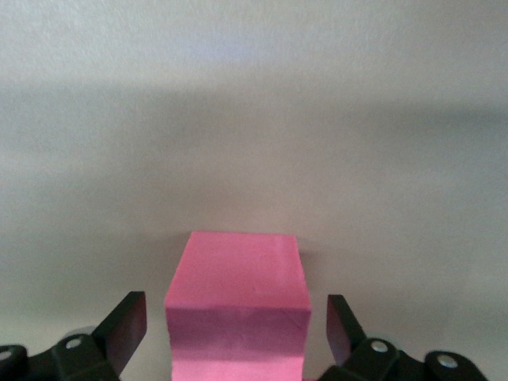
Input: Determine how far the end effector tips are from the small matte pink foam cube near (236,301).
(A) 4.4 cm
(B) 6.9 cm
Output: (A)
